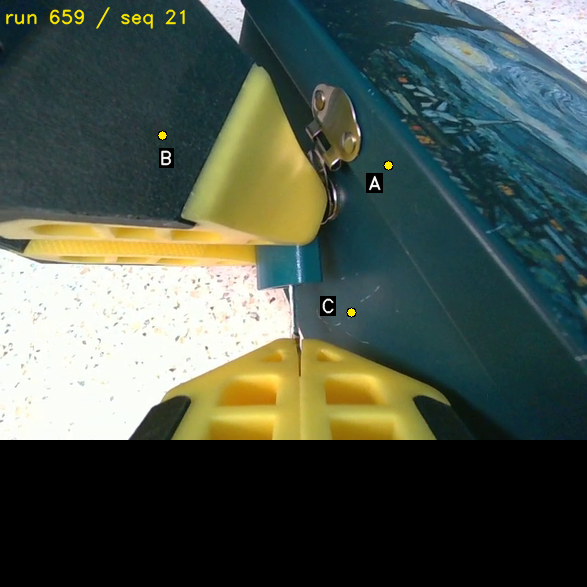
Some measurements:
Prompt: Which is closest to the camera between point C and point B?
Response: point B

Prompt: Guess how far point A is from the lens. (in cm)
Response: 7.7

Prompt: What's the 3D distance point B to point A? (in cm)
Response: 4.5

